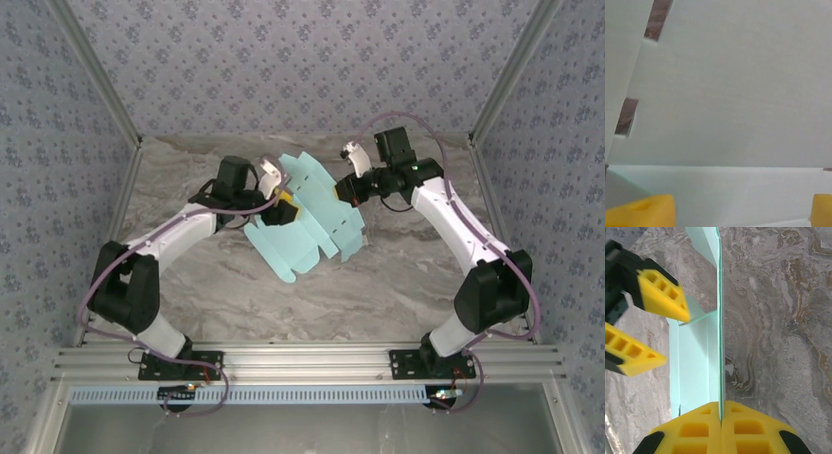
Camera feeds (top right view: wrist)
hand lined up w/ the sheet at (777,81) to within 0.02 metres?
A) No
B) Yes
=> A
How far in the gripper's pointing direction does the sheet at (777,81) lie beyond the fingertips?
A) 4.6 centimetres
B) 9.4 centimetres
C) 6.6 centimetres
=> A
